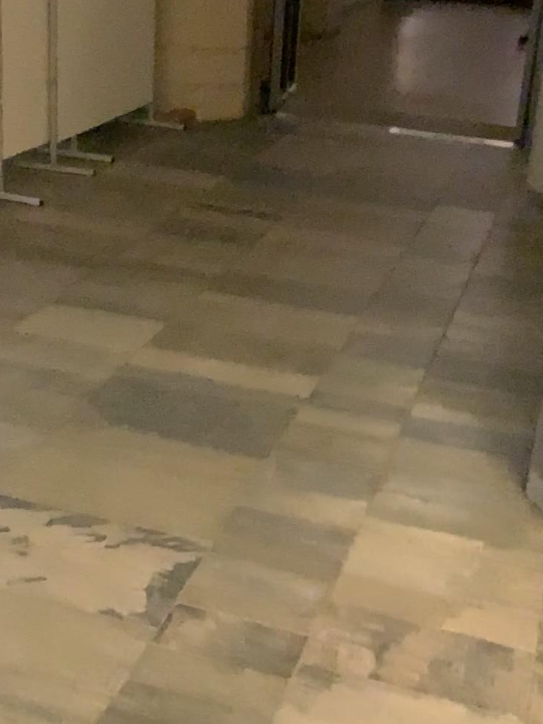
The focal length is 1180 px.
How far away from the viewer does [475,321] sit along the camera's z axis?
426 cm

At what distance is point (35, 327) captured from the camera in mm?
3951

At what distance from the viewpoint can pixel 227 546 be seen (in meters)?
2.84

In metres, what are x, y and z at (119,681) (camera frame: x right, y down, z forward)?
(-0.29, 0.62, 2.37)

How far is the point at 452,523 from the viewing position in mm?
2999

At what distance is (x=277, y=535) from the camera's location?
289 centimetres

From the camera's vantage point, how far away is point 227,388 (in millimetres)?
3609

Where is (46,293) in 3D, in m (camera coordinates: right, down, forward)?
(-0.81, -0.25, 4.24)

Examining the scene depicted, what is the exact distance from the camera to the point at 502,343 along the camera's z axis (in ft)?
13.4

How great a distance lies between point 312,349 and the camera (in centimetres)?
394

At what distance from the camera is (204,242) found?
4.85m

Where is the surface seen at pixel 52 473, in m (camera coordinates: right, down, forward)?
(-0.56, 0.28, 3.08)
